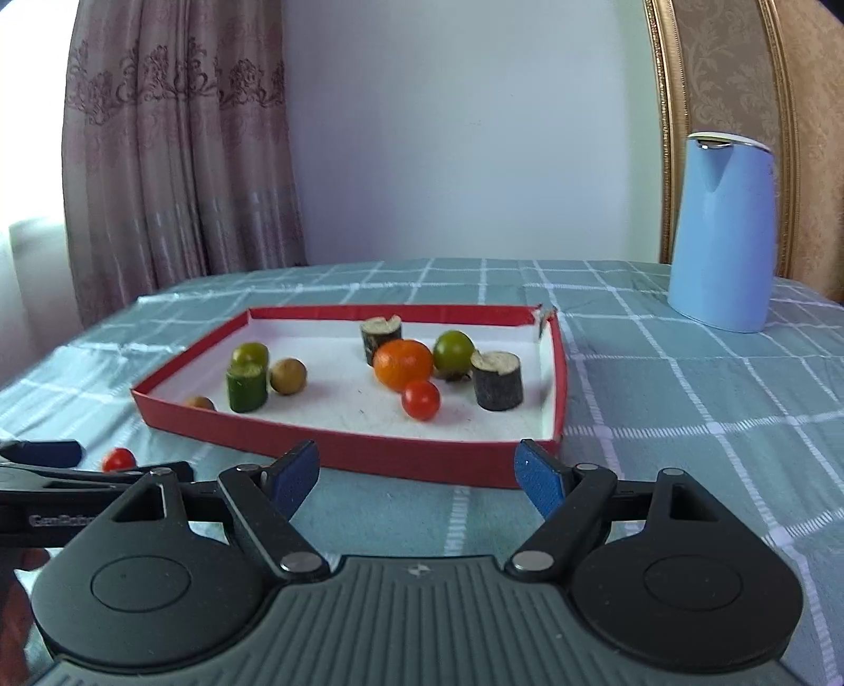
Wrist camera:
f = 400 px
Trimming the image from the top edge downward, which of the short dark-skinned sugarcane stub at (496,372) or the blue jug stays visible longer?
the short dark-skinned sugarcane stub
From the middle of the image, which direction, left or right, should a sideways sweep go so that it meets the blue jug on its way to the border?
right
If the short dark-skinned sugarcane stub were moved to the other side of the blue jug, which way would it travel in the picture, left or right?
right
